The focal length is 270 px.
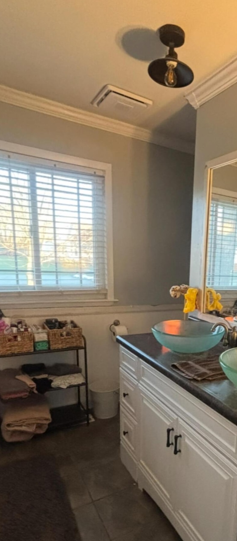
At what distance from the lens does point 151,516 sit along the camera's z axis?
56.4 inches

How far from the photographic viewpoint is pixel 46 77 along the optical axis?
1613mm

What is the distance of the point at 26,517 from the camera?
1.41 m

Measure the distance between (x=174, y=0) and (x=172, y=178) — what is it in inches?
58.3

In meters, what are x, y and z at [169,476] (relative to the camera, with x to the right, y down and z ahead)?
(0.23, 0.96, 1.29)

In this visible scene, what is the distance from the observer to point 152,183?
95.5 inches

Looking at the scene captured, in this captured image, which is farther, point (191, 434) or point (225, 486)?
point (191, 434)

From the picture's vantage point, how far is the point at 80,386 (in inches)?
90.3

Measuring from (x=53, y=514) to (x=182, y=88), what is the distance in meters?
2.52

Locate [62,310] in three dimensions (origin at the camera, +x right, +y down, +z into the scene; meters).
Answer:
(-0.46, 0.32, 2.20)

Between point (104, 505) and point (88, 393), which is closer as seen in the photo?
point (104, 505)

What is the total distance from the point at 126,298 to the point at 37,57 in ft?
5.90

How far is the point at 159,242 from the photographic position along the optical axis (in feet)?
8.23

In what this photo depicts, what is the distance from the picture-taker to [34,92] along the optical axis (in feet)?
5.87

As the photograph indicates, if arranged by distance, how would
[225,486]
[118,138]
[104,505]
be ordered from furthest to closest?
[118,138] → [104,505] → [225,486]

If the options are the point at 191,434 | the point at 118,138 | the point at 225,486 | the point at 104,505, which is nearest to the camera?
the point at 225,486

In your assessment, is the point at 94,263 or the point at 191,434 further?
the point at 94,263

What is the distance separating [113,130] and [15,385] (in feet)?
6.75

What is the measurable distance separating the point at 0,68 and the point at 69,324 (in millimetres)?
1733

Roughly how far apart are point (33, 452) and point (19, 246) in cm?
141

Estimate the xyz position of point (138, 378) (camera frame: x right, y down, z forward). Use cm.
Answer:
(11, 59, 150)

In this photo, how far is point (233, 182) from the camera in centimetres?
161

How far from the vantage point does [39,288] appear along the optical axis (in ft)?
6.93
